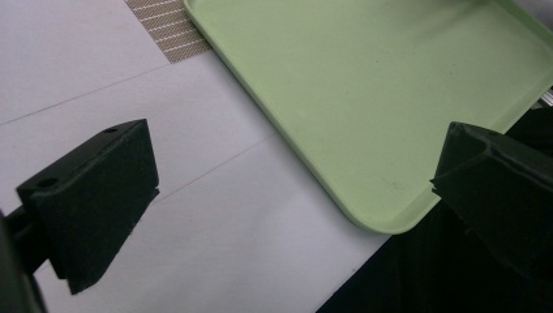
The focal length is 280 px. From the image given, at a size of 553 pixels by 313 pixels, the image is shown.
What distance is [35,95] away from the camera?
181 mm

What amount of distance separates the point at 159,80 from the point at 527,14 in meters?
0.439

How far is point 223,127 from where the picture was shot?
0.203 meters

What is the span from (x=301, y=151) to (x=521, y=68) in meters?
0.296

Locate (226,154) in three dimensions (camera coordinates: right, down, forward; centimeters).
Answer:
(-3.5, -0.2, 19.5)

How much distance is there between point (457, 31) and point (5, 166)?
16.47 inches

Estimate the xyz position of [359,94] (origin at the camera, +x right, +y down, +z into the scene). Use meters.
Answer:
(0.071, -0.053, 0.243)

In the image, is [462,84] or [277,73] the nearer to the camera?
[277,73]

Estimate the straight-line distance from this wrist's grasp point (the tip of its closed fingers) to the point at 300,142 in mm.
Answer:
102

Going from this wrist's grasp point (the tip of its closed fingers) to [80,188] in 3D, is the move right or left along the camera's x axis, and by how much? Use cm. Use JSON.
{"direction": "left", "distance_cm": 4.6}

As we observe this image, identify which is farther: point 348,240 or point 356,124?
point 356,124

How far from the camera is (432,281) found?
201 mm

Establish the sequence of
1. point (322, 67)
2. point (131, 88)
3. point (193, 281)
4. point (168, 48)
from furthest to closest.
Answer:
point (322, 67) > point (168, 48) > point (131, 88) > point (193, 281)

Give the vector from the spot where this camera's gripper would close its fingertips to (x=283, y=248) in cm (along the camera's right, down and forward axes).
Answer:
(0.0, 6.1, 6.8)

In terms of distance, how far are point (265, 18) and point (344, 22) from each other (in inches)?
3.23

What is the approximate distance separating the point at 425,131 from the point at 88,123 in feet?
0.844

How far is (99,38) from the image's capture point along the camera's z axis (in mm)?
213

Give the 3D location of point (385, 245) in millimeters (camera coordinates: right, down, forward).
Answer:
(74, 61, 193)

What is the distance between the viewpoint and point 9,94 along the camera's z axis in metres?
0.178

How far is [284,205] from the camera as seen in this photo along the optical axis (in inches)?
7.41

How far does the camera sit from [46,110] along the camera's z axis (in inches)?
7.05

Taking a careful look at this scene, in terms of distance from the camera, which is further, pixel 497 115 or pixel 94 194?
pixel 497 115

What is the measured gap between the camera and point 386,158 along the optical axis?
220 mm

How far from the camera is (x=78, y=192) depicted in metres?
0.059

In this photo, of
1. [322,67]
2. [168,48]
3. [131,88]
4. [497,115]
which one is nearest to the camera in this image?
[131,88]

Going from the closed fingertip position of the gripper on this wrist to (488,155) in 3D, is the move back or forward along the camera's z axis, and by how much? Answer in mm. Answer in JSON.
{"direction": "back", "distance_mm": 41}

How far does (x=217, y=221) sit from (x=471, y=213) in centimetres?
13.6
